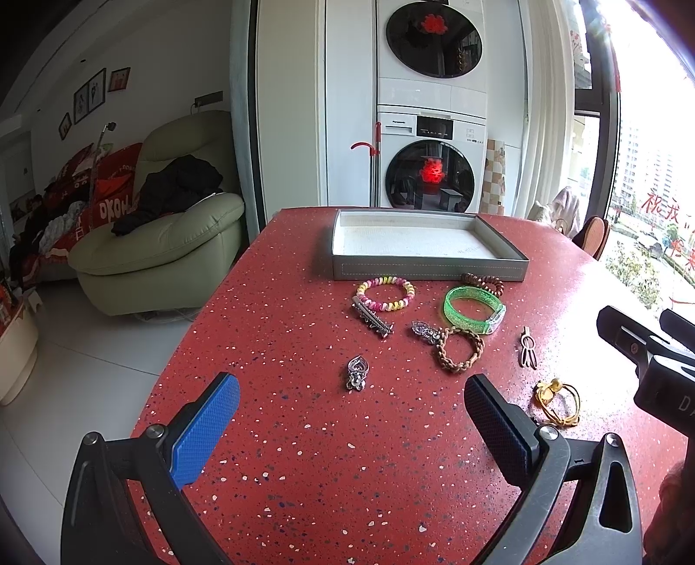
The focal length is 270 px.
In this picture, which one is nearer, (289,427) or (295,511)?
(295,511)

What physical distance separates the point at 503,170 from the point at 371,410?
1612mm

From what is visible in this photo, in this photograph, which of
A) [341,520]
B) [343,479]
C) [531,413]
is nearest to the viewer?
[341,520]

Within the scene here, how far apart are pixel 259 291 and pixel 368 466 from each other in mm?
257

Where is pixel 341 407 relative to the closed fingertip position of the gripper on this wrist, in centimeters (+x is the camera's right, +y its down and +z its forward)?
(-0.7, 5.2, 6.8)

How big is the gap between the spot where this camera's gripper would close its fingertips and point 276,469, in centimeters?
10.2

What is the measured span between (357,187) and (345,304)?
122.6 cm

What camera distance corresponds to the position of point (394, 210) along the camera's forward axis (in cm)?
51.1

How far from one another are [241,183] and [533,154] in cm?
147.6

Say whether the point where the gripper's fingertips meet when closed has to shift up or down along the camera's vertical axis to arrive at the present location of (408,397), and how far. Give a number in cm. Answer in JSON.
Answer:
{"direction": "down", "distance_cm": 4.7}

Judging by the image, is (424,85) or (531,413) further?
(424,85)

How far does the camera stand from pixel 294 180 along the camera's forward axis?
1070 mm

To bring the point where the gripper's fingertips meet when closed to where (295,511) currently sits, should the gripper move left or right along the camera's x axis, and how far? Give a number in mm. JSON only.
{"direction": "left", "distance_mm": 35}

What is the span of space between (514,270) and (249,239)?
1.21 meters

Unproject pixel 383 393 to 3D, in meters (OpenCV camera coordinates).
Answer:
(0.027, 0.079, 0.210)

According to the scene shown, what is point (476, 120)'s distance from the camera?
106.7 centimetres

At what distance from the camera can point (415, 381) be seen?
0.718 feet

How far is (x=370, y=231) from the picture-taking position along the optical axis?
495 millimetres

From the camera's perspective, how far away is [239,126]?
3.054ft

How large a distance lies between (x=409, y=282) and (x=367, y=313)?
0.319ft

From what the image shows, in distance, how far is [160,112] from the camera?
1.39 metres

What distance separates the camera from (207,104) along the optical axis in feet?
4.65

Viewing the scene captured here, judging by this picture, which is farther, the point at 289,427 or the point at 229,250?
the point at 229,250

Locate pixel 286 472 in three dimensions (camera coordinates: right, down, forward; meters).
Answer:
(-0.044, 0.120, 0.153)

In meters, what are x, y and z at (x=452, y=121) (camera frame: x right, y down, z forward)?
(0.527, -0.905, 1.089)

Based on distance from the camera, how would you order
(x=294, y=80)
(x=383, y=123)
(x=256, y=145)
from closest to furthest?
(x=294, y=80) < (x=256, y=145) < (x=383, y=123)

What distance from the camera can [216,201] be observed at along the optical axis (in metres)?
0.96
